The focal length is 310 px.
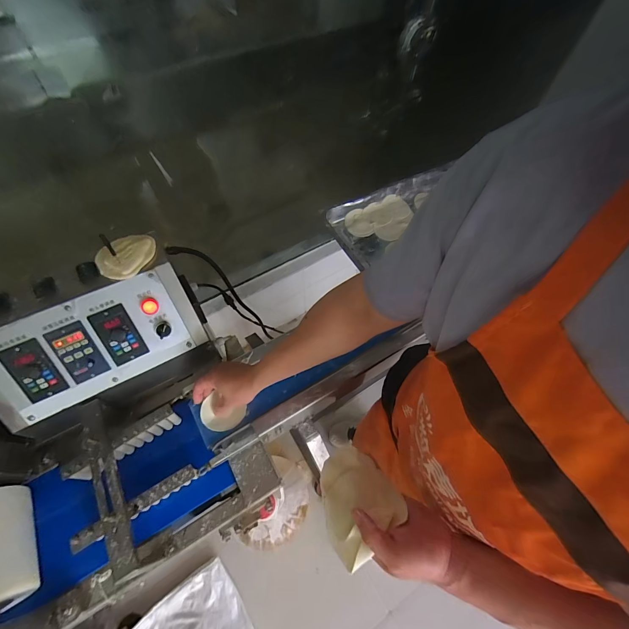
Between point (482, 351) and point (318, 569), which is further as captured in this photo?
point (318, 569)

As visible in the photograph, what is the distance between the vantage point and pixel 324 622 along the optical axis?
111.2 centimetres

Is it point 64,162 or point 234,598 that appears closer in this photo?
point 64,162

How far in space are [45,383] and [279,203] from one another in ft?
3.494

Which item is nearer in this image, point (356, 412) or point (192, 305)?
point (192, 305)

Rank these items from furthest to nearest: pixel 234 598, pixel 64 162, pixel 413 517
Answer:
pixel 234 598
pixel 64 162
pixel 413 517

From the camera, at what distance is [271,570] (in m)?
1.121

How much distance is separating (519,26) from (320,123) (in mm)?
641

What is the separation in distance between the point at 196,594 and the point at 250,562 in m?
0.197

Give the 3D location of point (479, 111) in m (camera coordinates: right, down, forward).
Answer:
(0.615, -0.758, 1.142)

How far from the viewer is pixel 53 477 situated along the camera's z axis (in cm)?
56.7

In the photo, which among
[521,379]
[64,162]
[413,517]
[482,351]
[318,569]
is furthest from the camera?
[318,569]

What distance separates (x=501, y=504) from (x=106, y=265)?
639mm

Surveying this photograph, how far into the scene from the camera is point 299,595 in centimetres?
111.7

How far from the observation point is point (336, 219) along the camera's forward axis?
827 mm

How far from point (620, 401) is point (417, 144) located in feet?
3.925

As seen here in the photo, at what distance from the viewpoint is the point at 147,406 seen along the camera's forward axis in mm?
660

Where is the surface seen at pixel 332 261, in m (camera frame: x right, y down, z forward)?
(0.077, -0.232, 1.345)

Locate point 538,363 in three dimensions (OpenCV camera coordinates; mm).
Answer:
(154, 34, 210)

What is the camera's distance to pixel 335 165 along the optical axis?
1.187m

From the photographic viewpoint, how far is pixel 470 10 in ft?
2.499

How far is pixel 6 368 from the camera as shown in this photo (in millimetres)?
487

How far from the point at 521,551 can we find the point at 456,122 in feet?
4.273
